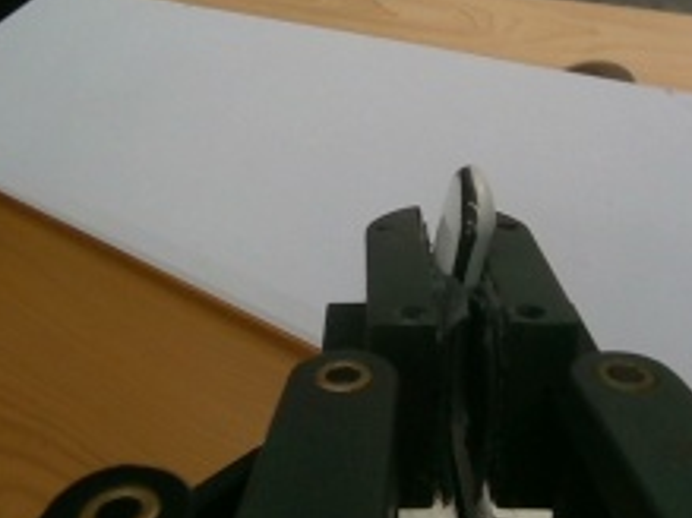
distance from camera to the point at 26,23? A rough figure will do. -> 631 millimeters.
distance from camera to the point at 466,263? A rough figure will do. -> 90 millimeters.
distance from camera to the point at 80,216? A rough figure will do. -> 433 millimeters.
